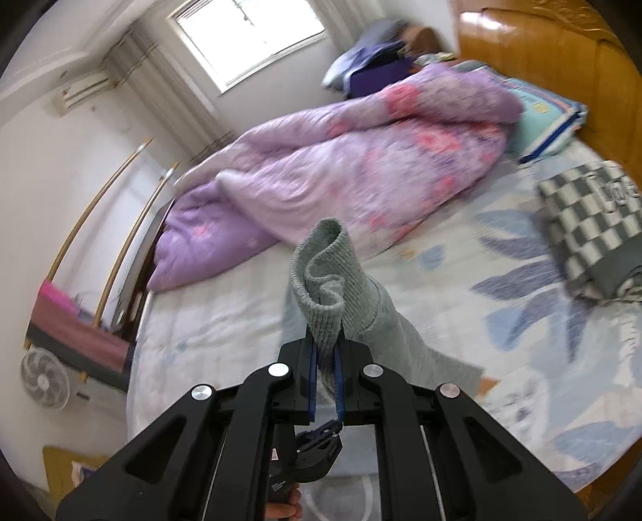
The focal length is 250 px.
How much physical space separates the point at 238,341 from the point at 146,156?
8.482 ft

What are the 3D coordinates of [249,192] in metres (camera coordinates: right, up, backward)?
(-0.229, 0.230, -0.750)

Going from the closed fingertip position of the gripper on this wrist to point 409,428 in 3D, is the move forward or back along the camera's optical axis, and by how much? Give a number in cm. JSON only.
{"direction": "back", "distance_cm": 8.0}

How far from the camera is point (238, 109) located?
2333mm

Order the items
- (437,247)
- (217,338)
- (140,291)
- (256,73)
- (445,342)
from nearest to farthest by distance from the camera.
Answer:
(445,342)
(437,247)
(217,338)
(140,291)
(256,73)

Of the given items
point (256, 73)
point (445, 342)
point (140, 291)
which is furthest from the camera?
point (256, 73)

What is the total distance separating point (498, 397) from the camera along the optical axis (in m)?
0.287

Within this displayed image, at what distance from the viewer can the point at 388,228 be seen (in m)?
0.544

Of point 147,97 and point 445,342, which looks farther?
point 147,97

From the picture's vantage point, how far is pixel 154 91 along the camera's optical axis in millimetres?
1732

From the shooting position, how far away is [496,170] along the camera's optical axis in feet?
1.740

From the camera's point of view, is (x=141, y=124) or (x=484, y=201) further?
(x=141, y=124)

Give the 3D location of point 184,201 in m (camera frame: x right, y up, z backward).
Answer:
(-0.711, 0.324, -1.116)

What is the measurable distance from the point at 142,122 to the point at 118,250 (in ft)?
5.278

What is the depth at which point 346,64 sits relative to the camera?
1589 millimetres

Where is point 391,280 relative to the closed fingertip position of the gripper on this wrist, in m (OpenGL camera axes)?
(0.156, -0.002, -0.396)

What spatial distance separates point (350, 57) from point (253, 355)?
92.29 inches

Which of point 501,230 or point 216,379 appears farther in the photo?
point 216,379

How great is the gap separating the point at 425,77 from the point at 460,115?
13.3 cm

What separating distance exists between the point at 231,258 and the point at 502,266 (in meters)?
0.785

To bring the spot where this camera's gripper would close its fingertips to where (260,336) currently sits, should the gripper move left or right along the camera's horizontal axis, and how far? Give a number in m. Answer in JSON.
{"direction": "left", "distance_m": 0.157}

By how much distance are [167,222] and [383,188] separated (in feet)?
3.661

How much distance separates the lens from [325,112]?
0.768 m

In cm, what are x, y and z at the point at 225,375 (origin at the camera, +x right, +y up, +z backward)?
(-25.8, -30.6, -58.1)

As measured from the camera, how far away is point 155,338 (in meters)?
0.853

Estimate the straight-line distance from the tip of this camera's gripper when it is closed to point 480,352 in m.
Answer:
0.384

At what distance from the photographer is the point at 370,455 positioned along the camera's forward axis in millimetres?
330
